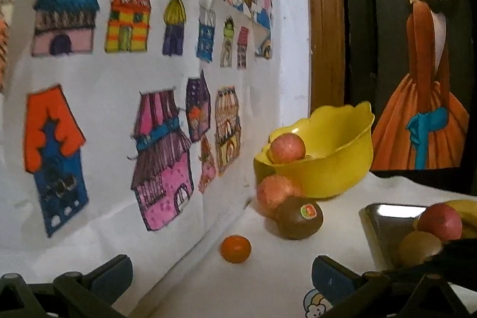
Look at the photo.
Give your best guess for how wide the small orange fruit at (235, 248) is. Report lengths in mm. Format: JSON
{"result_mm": 35}

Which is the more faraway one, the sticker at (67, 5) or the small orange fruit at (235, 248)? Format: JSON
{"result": "small orange fruit"}

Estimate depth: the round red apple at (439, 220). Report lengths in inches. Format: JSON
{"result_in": 10.7}

